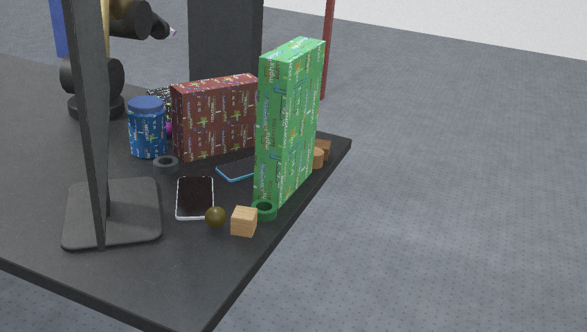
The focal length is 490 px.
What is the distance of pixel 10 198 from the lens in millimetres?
951

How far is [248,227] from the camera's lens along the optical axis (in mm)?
890

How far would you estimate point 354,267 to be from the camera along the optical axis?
5.969ft

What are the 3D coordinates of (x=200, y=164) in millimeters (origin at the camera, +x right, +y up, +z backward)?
(-212, 4, -1124)

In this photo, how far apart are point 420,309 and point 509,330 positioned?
0.934 ft

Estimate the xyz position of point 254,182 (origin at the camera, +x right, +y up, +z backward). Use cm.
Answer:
(-7.8, -3.2, -98.1)

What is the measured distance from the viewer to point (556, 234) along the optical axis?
6.901 ft

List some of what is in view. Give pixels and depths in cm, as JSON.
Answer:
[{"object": "monitor", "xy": [125, 194], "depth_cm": 97.5}, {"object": "phone", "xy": [194, 198], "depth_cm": 98.6}]

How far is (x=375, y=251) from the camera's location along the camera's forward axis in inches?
75.22

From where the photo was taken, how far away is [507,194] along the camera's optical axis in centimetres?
236.8

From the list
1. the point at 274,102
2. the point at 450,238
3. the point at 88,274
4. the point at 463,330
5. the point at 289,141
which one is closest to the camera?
the point at 88,274

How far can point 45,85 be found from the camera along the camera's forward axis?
4.803 feet

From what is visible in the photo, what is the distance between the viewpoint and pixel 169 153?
3.801 ft

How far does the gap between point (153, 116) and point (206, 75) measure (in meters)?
1.760

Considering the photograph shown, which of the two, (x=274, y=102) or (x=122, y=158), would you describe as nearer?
(x=274, y=102)

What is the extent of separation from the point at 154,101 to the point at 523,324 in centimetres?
137.2

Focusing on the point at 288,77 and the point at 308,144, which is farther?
the point at 308,144

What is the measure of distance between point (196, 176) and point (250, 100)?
0.227 metres
